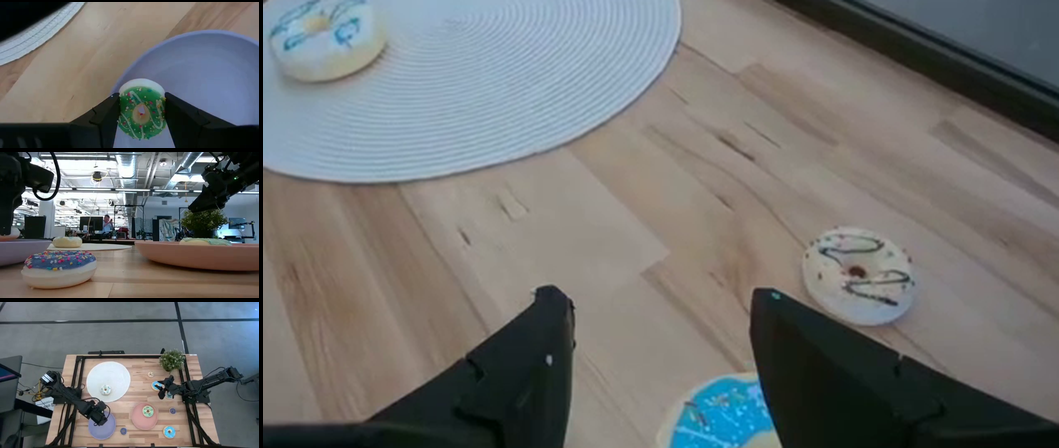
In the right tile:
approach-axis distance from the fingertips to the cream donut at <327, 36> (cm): 30.4
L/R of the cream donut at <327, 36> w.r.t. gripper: left
